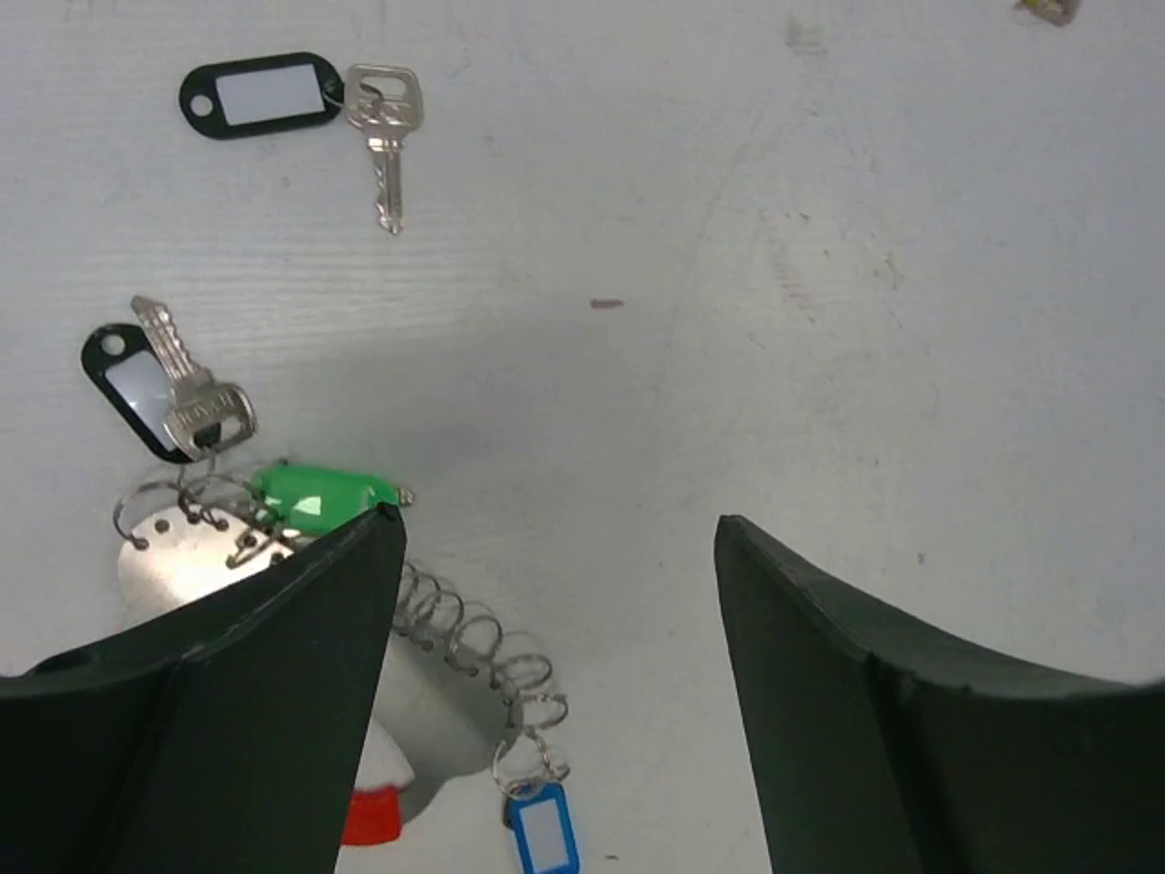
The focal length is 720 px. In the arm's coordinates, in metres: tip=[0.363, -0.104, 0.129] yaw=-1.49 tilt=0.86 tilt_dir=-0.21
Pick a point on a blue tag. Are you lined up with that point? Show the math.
Blue tag: pixel (543, 829)
Going straight down, the gripper lands at: (472, 469)
Error right in the image: about 0.027 m
Error up in the image: about -0.142 m
Image right, in the arm's axes = (cos(yaw), sin(yaw)) = (cos(-1.49), sin(-1.49)) = (0.081, -0.997)
Image up, in the arm's axes = (-sin(yaw), cos(yaw)) = (0.997, 0.081)
Move = error right * image right + error up * image up = 0.027 * (0.081, -0.997) + (-0.142) * (0.997, 0.081) = (-0.139, -0.038) m
New position = tip + move = (0.363, -0.104) + (-0.139, -0.038) = (0.224, -0.142) m
Length of the move = sqrt((-0.139)^2 + (-0.038)^2) = 0.144 m
Lined up (within 0.02 m)? 0.144 >= 0.02, so no
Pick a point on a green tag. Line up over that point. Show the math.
Green tag: pixel (314, 499)
Going straight down, the gripper lands at: (472, 469)
Error right in the image: about -0.053 m
Error up in the image: about -0.008 m
Image right, in the arm's axes = (cos(yaw), sin(yaw)) = (cos(-1.49), sin(-1.49)) = (0.081, -0.997)
Image up, in the arm's axes = (-sin(yaw), cos(yaw)) = (0.997, 0.081)
Move = error right * image right + error up * image up = -0.053 * (0.081, -0.997) + (-0.008) * (0.997, 0.081) = (-0.012, 0.052) m
New position = tip + move = (0.363, -0.104) + (-0.012, 0.052) = (0.351, -0.052) m
Length of the move = sqrt((-0.012)^2 + 0.052^2) = 0.053 m
Lined up before moving (within 0.02 m)? 0.053 >= 0.02, so no
